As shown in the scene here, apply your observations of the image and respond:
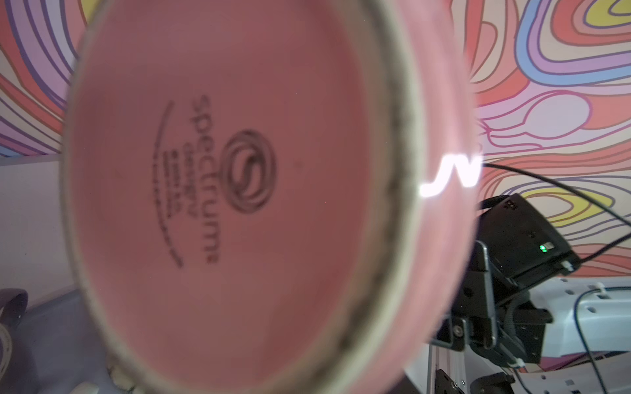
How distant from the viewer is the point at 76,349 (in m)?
0.23

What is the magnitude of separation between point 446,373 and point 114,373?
1.864 ft

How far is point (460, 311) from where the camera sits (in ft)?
0.49

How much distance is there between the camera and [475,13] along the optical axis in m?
0.47

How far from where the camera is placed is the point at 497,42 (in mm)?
466

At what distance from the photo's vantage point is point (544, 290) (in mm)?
218

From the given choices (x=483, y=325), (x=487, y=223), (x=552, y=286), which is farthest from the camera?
(x=552, y=286)

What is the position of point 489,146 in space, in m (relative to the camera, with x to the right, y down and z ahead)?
(0.399, -0.101, 0.512)

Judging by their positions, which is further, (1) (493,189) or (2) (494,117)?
(1) (493,189)

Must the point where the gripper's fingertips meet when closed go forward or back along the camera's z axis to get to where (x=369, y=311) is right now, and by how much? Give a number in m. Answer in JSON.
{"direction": "back", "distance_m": 0.046}

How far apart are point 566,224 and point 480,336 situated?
1.807 feet

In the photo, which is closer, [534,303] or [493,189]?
[534,303]

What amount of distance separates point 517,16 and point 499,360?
582mm

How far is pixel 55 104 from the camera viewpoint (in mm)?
344

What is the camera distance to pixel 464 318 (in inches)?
5.68

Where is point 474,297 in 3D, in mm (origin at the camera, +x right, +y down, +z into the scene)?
(106, 66, 149)

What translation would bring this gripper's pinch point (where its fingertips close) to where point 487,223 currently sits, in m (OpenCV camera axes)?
(0.155, -0.026, 0.106)

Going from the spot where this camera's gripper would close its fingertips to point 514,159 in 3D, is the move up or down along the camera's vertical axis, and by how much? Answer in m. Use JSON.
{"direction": "up", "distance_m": 0.123}

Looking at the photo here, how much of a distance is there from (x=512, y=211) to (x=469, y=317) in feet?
0.34

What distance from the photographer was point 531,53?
445 millimetres

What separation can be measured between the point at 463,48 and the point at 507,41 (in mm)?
78

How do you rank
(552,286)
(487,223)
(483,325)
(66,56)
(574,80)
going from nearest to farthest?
(483,325) < (487,223) < (552,286) < (66,56) < (574,80)

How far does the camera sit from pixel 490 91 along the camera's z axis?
19.29 inches

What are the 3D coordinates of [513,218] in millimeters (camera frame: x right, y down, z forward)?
(170, 20, 191)

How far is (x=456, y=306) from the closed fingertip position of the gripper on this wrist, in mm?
114

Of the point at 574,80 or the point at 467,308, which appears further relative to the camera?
the point at 574,80

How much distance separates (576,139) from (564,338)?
1.449 ft
